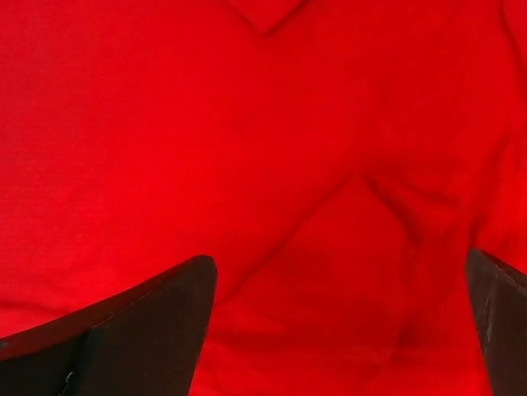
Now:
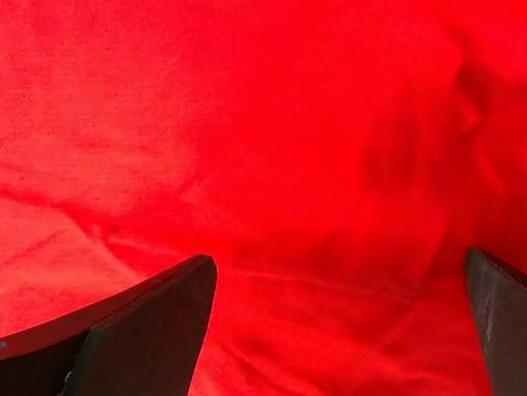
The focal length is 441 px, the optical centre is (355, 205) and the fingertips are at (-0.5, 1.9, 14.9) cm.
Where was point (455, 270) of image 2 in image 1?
[412, 341]
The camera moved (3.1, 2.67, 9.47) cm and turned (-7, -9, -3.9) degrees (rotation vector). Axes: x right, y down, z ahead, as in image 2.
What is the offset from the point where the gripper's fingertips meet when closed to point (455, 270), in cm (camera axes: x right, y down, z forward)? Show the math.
Match in image 1: (412, 341)
Lens distortion: small
Without the rotation = (412, 341) rotated by (7, 9, 3.9) degrees = (474, 293)
Disparity in y = 293 − 270 = 23 px
Pixels from centre = 293 − 205 = 88 px
Depth = (focal length × move down − pixels from centre × move ahead) ÷ disparity = (441 × 2.67 − 88 × 9.47) ÷ 23 = (1177.47 − 833.36) ÷ 23 = 344.11 ÷ 23 = 15.0 cm
Right of the camera = (x − centre x) × depth ÷ focal length = (455 − 355) × 15.0 ÷ 441 = 3.4 cm
Down from the camera = (y − centre y) × depth ÷ focal length = (270 − 205) × 15.0 ÷ 441 = 2.2 cm
From the fingertips = (right, down, depth) − fingertips = (3.4, 2.2, 15.0) − (-0.5, 1.9, 14.9) = (3.9, 0.3, 0.1) cm
If I closed now, would that point be between the fingertips? maybe
